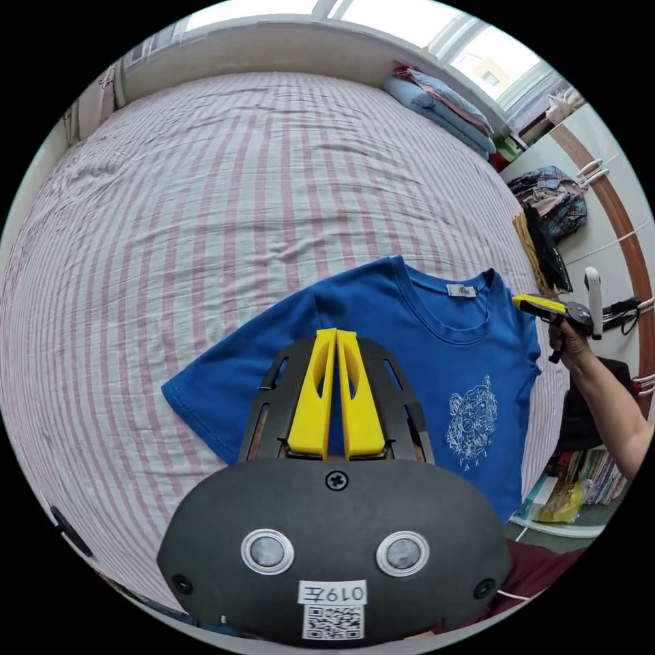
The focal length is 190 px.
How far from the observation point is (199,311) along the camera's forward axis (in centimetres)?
17.6

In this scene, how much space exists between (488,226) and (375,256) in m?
0.427

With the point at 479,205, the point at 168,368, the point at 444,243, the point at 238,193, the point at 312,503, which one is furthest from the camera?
the point at 479,205

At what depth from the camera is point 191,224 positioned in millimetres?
179

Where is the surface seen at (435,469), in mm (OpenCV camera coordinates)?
(34, 44, 46)

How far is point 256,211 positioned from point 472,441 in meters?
0.458

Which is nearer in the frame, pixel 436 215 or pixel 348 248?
pixel 348 248

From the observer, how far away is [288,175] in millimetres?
227

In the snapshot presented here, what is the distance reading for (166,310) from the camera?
0.163m

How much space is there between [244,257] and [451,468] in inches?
15.57

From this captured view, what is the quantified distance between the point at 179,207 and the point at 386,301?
0.303 metres

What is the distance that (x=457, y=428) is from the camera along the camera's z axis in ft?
0.719

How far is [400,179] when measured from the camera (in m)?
0.285

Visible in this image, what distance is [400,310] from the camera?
0.225 m

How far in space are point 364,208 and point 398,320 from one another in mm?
174

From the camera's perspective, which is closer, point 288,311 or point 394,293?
point 288,311

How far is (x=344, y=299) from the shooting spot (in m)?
0.210

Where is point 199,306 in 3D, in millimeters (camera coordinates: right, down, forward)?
(-140, -28, 177)

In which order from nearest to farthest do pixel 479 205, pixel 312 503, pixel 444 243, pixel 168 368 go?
pixel 312 503
pixel 168 368
pixel 444 243
pixel 479 205

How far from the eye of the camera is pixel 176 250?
6.75 inches

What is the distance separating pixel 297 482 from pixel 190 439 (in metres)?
0.186

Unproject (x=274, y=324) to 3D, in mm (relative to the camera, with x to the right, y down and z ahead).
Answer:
(-56, -8, 191)

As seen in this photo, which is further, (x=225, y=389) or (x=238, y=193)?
(x=238, y=193)
